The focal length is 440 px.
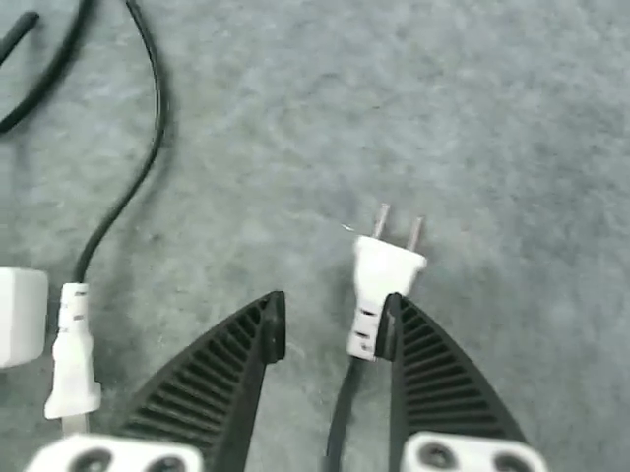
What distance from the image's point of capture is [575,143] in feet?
0.625

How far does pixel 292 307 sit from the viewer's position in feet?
0.545

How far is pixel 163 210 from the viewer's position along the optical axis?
0.559 feet

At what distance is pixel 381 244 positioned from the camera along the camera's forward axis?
16.1 cm

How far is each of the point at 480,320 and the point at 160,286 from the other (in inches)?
4.76

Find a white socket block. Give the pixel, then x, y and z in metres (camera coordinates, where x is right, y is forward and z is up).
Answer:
[17,316], at (-0.096, 0.139, -0.025)

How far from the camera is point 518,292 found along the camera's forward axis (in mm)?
173

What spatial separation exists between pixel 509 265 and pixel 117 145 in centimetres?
16.0

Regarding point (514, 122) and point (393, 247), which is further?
point (514, 122)

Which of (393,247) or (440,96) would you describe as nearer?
(393,247)

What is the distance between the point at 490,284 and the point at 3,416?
0.181 metres

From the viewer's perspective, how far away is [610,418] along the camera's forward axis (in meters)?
0.166

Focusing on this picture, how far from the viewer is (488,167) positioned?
0.185 meters

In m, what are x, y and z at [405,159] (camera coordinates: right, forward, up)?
(0.033, 0.183, 0.032)

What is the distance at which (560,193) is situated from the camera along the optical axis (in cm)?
18.4

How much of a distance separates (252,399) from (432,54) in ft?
0.531

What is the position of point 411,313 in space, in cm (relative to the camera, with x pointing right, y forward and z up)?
(2.5, 12.5, -2.2)
